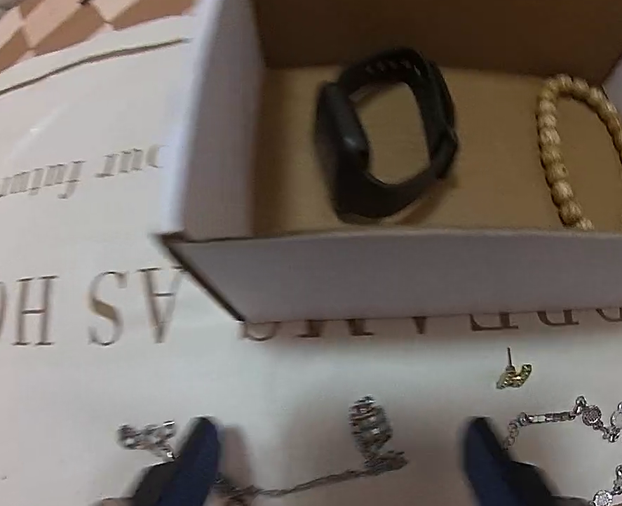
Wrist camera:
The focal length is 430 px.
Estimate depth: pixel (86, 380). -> approx. 5.5 inches
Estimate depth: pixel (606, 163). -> approx. 6.2 inches
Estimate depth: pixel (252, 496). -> approx. 4.8 inches
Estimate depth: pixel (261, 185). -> approx. 6.3 inches
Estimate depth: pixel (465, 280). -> approx. 4.1 inches
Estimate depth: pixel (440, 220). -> approx. 5.9 inches
